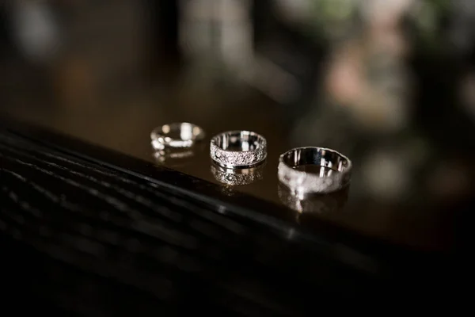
At what distance from the camera does the diamond ring at pixel (238, 149) appear? Report lengths in meters. Round it.
=> 0.26
How far does the camera sit from the ring at pixel (315, 163)? Report lengths in meters. Round it.
=> 0.24
Please, the length of the ring at pixel (315, 163)? Report lengths in meters. Round it.
=> 0.02
